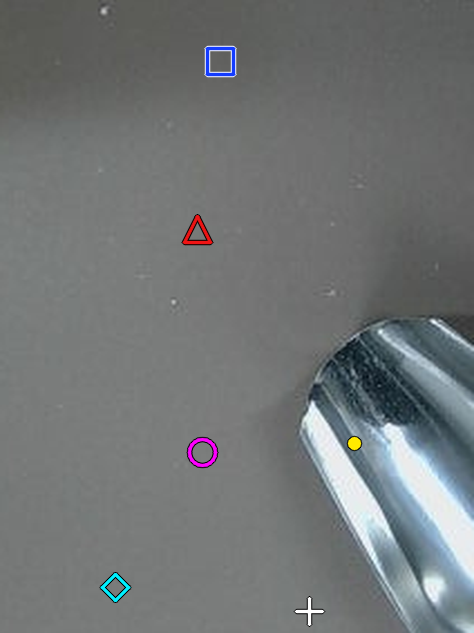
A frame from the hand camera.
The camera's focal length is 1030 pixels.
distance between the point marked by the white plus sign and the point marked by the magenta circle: 0.077 meters
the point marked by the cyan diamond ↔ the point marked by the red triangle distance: 0.148 meters
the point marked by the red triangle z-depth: 0.411 meters
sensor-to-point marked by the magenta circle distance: 0.419 meters
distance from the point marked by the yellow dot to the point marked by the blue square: 0.158 meters
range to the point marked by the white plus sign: 0.421 meters
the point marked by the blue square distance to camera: 0.405 meters
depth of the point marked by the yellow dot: 0.396 meters
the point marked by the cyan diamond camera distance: 0.425 meters
